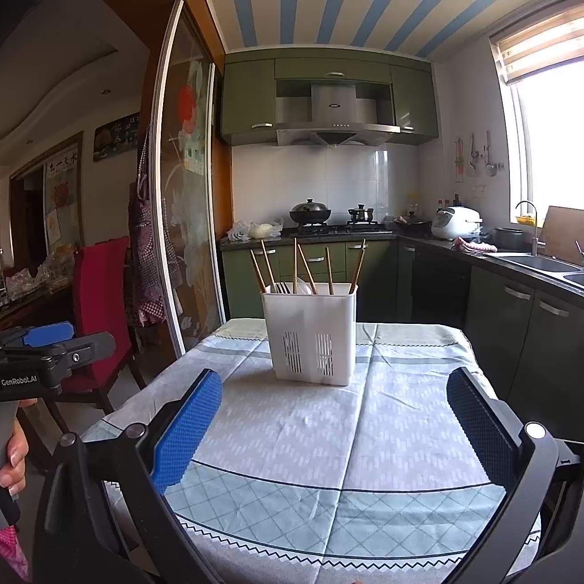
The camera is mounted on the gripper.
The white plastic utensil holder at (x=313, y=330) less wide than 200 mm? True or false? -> true
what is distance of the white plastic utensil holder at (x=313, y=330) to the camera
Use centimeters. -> about 41.4 cm
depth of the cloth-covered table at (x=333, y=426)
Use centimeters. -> about 35.1 cm
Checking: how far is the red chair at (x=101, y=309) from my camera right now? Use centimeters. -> about 87.3 cm
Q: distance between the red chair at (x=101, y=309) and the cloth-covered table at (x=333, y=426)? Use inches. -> about 43.6 in
